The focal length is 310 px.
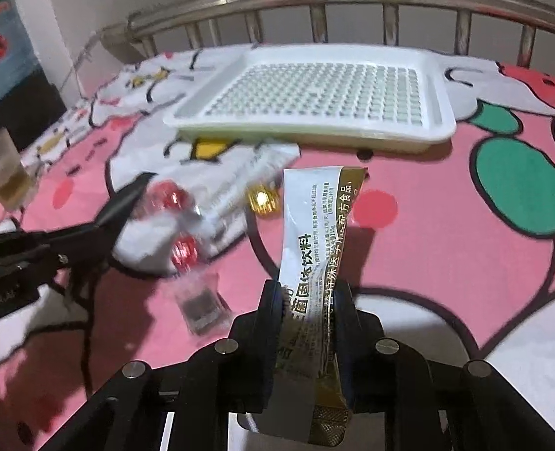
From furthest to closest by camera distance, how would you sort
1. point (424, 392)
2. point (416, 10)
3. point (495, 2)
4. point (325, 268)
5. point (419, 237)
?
point (416, 10), point (495, 2), point (419, 237), point (325, 268), point (424, 392)

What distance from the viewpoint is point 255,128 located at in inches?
11.07

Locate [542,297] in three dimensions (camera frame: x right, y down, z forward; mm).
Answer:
(185, 55, 150)

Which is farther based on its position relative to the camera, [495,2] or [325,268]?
[495,2]

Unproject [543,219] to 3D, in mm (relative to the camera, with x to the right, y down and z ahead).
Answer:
(227, -2, 188)

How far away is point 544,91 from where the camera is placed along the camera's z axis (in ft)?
1.032

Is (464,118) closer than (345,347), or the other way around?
(345,347)

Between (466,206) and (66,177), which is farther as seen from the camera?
(66,177)

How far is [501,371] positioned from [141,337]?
0.239 metres

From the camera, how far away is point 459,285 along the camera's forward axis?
0.176 metres

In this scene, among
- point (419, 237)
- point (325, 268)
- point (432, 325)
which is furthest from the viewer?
point (419, 237)

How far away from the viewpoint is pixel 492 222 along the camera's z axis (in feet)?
0.656

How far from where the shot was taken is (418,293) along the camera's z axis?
0.591ft

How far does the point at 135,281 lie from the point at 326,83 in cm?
32.9

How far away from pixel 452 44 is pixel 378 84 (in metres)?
1.321

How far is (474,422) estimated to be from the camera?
0.045 metres

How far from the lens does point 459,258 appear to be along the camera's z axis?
18.8cm

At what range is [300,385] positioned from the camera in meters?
0.097

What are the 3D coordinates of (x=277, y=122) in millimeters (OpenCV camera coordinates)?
(-1, -95, 270)

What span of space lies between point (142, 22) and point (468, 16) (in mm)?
694

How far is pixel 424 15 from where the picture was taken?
1.107 meters

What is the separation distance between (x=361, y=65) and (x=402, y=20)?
1198mm

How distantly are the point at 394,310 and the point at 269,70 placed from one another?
1.319ft
